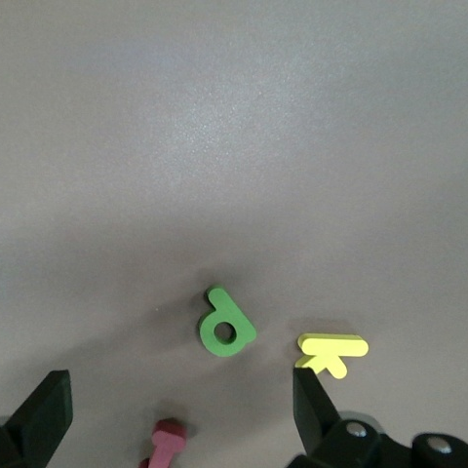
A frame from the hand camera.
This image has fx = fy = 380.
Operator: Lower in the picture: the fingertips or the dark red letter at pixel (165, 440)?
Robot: the dark red letter at pixel (165, 440)
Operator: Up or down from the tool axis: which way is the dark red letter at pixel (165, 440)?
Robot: down
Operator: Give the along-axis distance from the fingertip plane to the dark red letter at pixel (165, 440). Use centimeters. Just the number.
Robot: 1.4
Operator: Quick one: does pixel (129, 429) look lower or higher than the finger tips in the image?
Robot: lower
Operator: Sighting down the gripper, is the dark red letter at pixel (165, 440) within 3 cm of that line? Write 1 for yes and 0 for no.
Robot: 0
